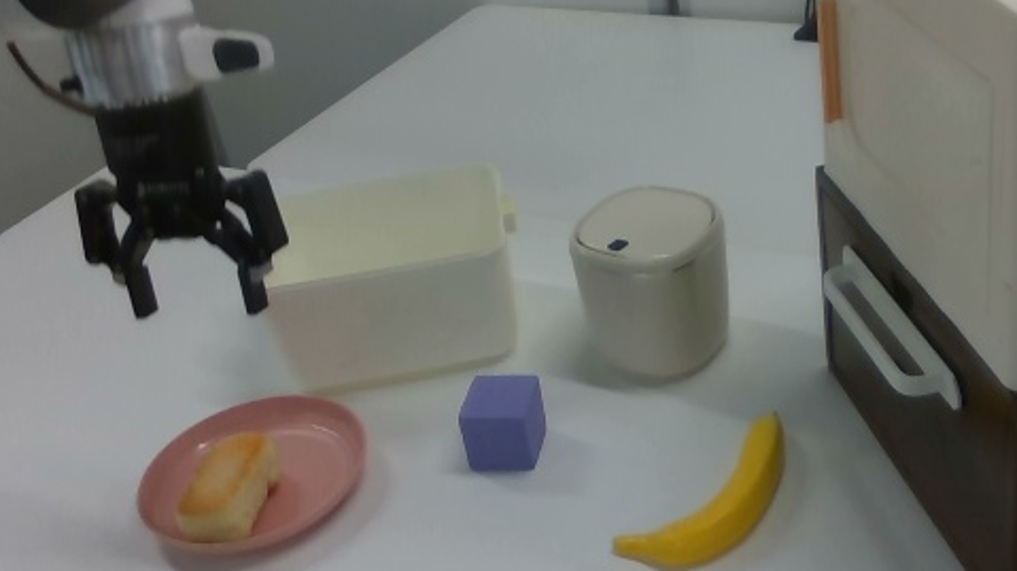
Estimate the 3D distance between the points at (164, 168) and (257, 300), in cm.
11.7
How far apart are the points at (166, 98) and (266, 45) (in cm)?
7.9
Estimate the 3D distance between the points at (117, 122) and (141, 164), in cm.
3.2
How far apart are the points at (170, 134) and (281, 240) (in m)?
0.107
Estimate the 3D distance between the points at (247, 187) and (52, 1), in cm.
18.9
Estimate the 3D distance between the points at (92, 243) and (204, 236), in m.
0.096
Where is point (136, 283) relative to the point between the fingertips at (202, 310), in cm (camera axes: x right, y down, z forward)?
-4.7, -2.1, -0.6
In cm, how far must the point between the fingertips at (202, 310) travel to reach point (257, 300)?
5.3
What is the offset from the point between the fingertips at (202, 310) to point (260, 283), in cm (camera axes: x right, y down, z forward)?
5.1, -2.0, -2.6
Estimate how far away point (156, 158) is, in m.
0.891
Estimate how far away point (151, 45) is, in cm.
86.4
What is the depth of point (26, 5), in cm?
76.1
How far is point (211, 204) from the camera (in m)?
0.922
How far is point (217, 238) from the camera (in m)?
0.924
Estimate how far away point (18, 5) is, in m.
0.760
